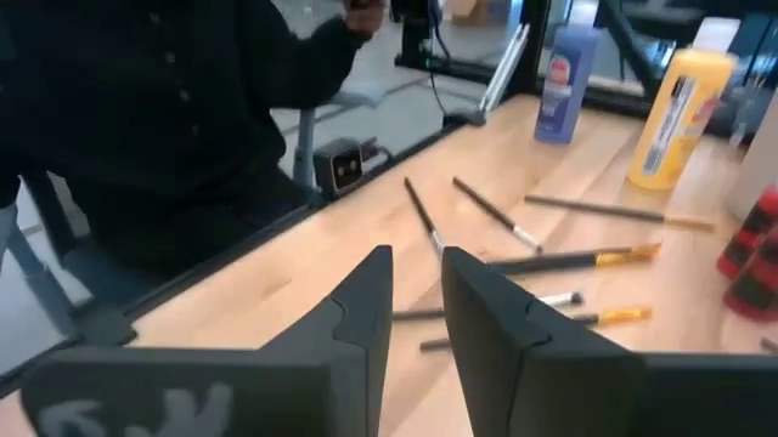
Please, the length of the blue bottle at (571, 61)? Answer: Approximately 13.9 cm
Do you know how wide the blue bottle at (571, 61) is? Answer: Approximately 4.7 cm
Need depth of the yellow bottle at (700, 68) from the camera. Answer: Approximately 34.9 cm
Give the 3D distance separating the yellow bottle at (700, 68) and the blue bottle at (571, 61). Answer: Approximately 13.7 cm
